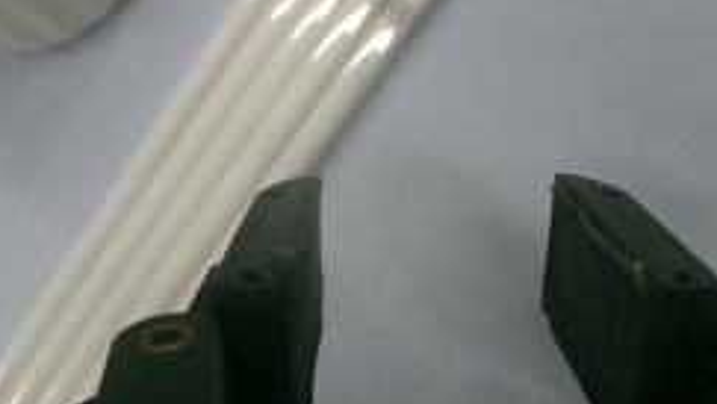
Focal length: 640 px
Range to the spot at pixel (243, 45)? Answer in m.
0.140 m
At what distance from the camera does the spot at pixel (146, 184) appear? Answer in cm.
13.9 cm
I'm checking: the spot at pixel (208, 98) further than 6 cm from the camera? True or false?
true
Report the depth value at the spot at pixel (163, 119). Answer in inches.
5.6 in
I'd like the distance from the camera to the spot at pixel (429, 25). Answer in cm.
13.8 cm
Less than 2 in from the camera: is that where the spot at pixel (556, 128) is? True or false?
false
